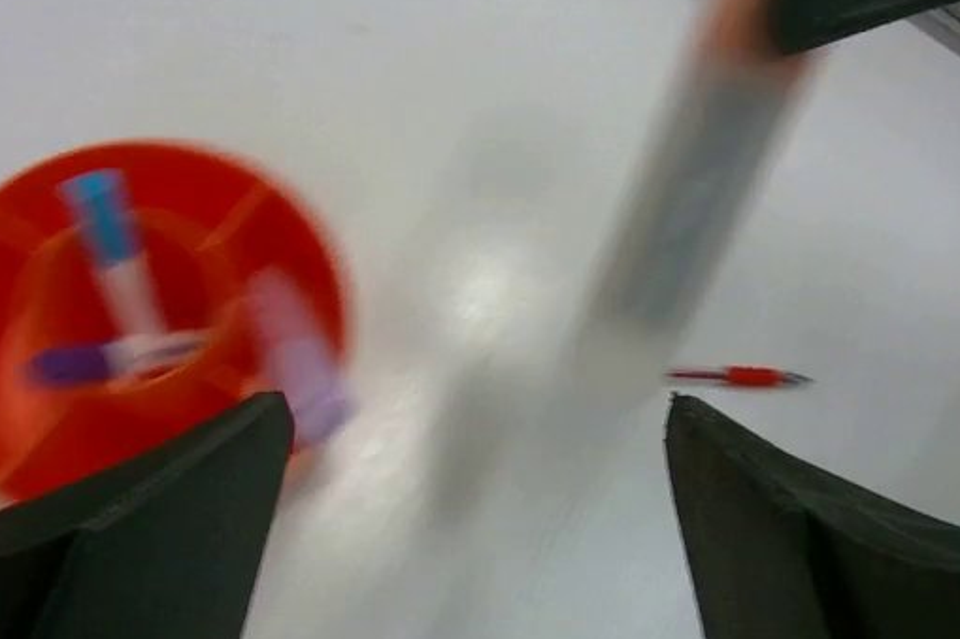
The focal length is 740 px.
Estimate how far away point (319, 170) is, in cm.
39.8
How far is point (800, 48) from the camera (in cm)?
12.9
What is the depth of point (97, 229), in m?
0.247
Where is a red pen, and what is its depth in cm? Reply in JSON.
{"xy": [736, 376], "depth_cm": 41.1}
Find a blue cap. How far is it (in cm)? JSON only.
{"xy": [95, 196], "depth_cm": 24.2}
